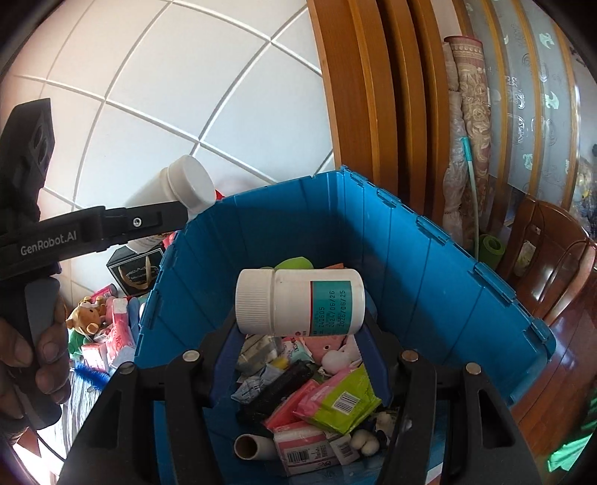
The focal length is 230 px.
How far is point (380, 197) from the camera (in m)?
0.391
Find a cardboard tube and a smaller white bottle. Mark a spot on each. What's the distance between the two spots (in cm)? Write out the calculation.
Cardboard tube: at (251, 446), depth ≈ 26.6 cm
Smaller white bottle: at (299, 302), depth ≈ 9.8 cm
Difference across the image ≈ 29.9 cm
Depth difference = 26.6 - 9.8 = 16.8 cm
Straight-line distance = sqrt(difference across the image^2 + depth difference^2) = sqrt(29.9^2 + 16.8^2) = 34.3 cm
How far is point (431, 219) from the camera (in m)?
0.905
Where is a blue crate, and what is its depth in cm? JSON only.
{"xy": [440, 269], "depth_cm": 26.3}
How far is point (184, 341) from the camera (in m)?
0.278
